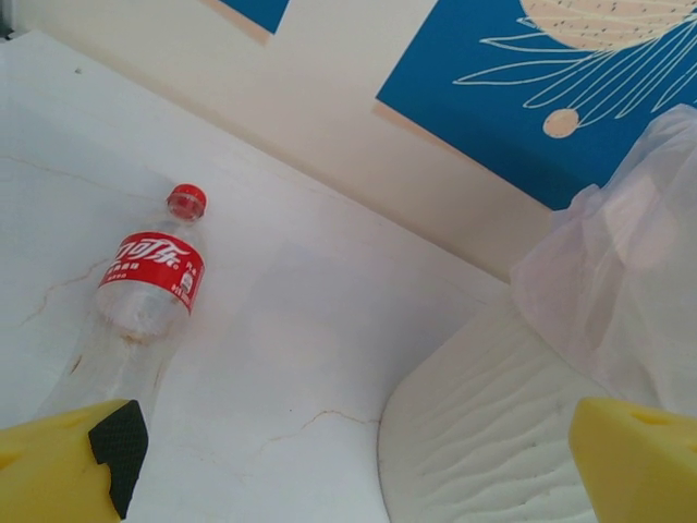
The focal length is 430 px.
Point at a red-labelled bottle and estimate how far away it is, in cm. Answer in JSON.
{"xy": [153, 279], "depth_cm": 27.7}
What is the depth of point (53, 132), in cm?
38.2
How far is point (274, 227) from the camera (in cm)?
45.3
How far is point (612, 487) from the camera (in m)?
0.08
